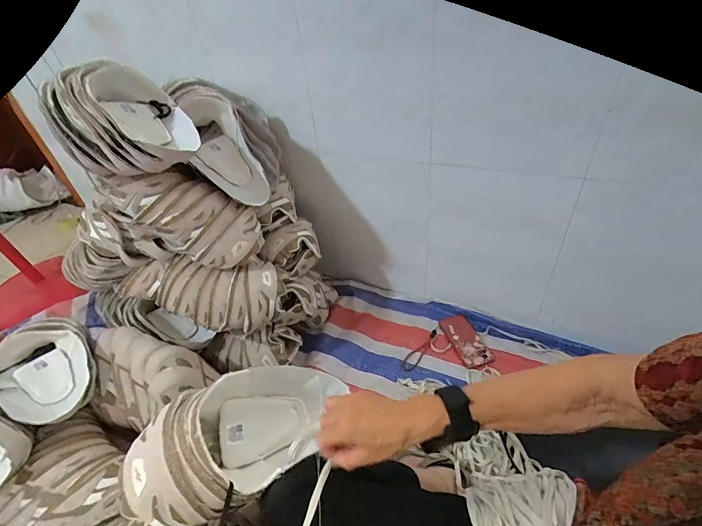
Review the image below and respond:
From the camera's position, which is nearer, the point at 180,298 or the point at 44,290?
the point at 180,298

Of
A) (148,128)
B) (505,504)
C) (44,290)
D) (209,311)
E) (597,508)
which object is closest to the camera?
(597,508)

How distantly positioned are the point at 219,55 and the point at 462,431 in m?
0.96

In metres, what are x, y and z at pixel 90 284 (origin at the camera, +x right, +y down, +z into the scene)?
(-0.671, 0.056, 0.900)

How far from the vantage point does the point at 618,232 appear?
2.294 feet

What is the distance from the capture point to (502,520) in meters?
0.35

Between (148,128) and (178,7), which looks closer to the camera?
(148,128)

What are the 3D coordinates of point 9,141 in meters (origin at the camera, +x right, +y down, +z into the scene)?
(-1.695, -0.600, 1.734)

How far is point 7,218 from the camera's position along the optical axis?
1.61m

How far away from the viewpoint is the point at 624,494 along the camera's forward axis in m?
0.28

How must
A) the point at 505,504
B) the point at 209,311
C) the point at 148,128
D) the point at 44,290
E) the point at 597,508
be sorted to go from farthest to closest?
the point at 44,290
the point at 209,311
the point at 148,128
the point at 505,504
the point at 597,508

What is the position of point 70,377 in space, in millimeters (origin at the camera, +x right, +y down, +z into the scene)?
(-600, 245, 747)

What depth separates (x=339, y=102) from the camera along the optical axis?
2.643ft

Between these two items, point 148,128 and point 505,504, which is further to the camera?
point 148,128

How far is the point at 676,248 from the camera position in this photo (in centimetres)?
70.3

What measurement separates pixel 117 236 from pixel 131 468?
57.7cm

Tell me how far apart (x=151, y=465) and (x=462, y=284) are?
0.81 m

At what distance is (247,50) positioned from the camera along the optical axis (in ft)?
2.76

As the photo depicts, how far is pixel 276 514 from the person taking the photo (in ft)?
1.28

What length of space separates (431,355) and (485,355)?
132 mm

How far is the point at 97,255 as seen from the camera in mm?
839

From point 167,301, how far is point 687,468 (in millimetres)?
846

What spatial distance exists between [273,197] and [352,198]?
0.816ft
